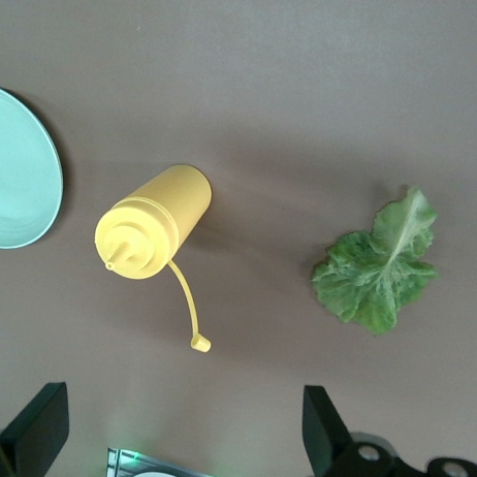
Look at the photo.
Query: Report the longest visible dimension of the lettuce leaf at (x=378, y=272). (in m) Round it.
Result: 0.16 m
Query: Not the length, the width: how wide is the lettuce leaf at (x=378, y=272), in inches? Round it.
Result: 4 in
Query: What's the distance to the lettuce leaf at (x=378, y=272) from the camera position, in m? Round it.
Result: 0.43 m
